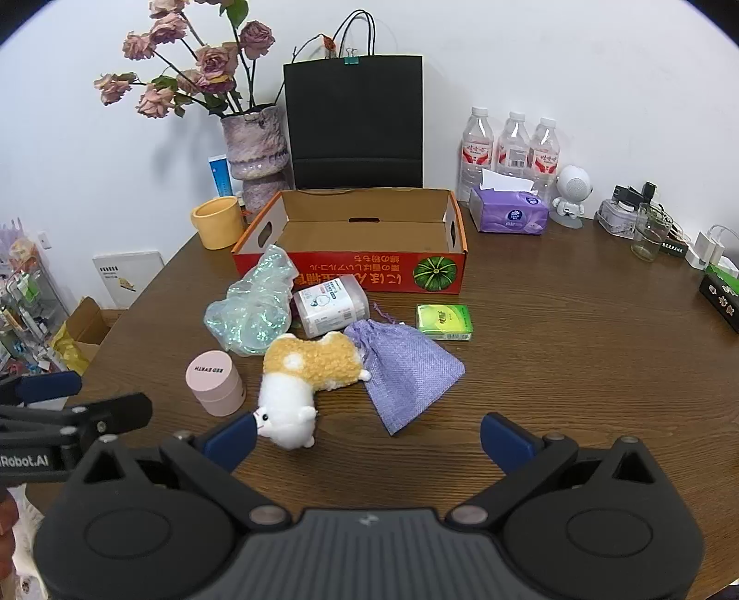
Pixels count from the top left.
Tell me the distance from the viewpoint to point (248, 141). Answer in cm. 57 cm
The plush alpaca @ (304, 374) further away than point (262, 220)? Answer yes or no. no
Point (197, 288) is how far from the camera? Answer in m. 0.53 m
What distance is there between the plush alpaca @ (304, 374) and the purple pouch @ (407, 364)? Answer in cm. 10 cm
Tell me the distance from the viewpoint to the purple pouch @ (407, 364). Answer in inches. 13 in
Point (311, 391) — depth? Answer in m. 0.33 m
